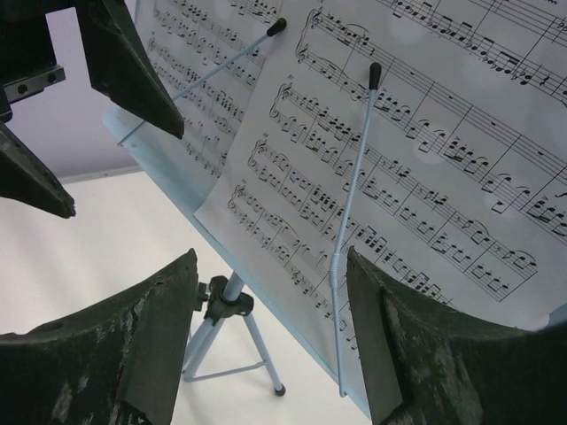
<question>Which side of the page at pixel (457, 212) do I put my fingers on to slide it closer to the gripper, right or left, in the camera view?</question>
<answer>right</answer>
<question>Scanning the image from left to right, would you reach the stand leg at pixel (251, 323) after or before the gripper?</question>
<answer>before</answer>
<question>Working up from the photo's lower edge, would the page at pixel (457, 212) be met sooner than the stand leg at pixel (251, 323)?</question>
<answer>no</answer>
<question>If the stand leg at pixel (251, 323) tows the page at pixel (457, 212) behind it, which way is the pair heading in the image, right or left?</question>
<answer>left</answer>
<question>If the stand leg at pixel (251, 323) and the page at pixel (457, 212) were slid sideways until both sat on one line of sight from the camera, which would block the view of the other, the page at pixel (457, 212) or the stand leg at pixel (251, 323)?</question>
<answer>the page</answer>
